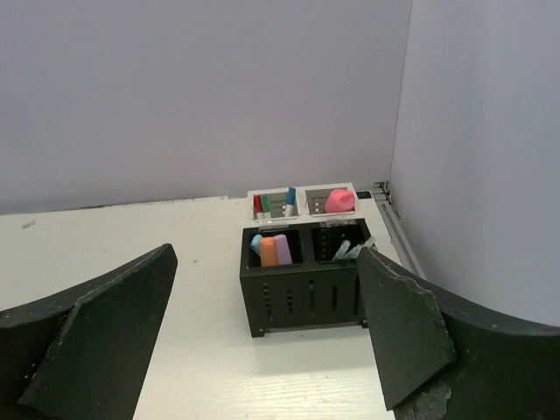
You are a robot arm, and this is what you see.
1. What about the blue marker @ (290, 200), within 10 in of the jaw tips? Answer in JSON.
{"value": false}
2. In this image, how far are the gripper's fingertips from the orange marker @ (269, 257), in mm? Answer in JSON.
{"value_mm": 345}
